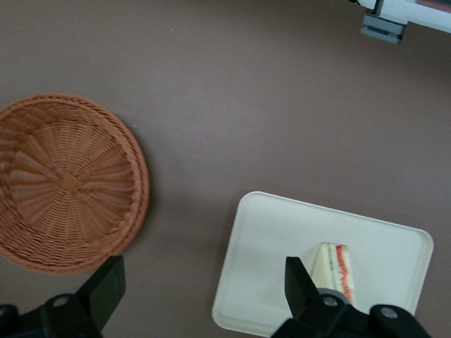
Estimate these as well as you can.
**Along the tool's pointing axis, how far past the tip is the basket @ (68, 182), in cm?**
31.5cm

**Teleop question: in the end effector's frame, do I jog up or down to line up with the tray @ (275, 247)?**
down

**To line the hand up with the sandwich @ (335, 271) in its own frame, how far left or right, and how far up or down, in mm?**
right 206mm, then down 176mm

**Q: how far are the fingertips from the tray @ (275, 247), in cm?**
36.8cm

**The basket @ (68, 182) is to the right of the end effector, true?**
no

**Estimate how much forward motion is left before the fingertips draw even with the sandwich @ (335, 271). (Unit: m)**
0.296m

